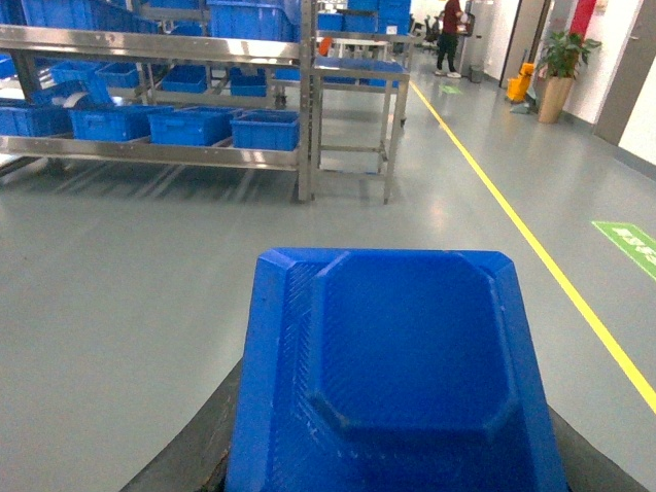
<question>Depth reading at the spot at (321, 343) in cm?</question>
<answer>6.2</answer>
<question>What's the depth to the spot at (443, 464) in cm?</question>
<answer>6.0</answer>
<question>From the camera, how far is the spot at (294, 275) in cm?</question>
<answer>6.7</answer>
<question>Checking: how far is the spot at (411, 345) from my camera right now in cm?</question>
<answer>6.4</answer>
